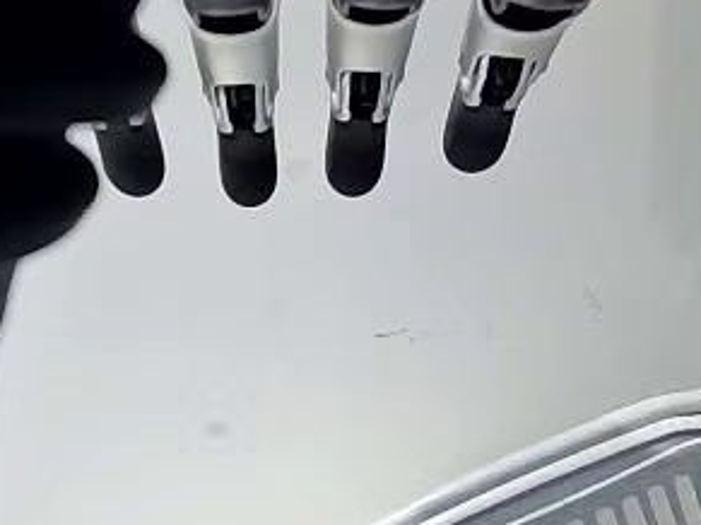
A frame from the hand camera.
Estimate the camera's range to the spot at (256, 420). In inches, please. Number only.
29.6
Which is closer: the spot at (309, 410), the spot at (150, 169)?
spot at (150, 169)
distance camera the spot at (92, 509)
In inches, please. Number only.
29.0
